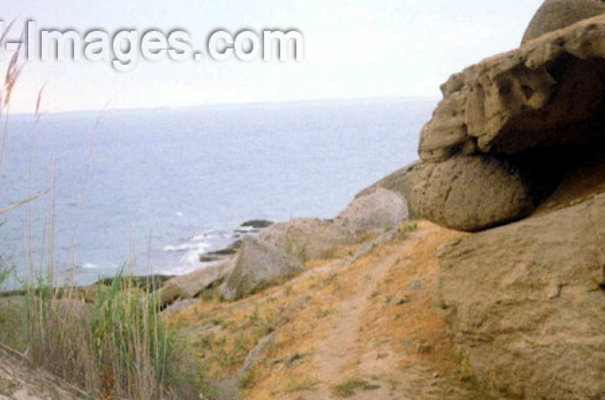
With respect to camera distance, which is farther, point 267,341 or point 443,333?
point 267,341

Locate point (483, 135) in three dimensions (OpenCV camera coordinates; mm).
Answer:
(1876, -672, 8314)

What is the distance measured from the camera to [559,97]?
776 cm

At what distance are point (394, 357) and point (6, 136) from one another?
6111 mm

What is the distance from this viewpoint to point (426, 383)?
8.93 metres

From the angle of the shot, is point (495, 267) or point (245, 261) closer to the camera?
point (495, 267)

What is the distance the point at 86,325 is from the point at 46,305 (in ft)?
0.99

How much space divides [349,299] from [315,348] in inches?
73.4

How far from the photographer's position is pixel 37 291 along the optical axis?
5.60 m

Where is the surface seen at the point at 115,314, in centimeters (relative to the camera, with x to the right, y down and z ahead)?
(-132, 81, 545)

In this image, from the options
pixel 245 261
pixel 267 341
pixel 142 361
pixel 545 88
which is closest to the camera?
pixel 142 361

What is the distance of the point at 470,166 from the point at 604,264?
2082 millimetres

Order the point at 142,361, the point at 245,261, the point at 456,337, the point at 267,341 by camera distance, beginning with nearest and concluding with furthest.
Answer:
the point at 142,361 → the point at 456,337 → the point at 267,341 → the point at 245,261

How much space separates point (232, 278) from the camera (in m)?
17.1

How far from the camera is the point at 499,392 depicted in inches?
327

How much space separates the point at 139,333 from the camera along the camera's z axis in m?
5.45

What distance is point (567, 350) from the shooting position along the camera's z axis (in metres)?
7.48

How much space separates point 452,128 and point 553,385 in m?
2.93

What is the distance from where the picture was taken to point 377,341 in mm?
10534

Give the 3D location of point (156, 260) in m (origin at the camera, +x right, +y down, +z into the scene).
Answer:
(-6.13, 2.56, 32.75)

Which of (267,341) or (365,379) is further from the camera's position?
(267,341)

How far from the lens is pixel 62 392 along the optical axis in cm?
450

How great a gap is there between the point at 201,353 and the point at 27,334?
282 inches
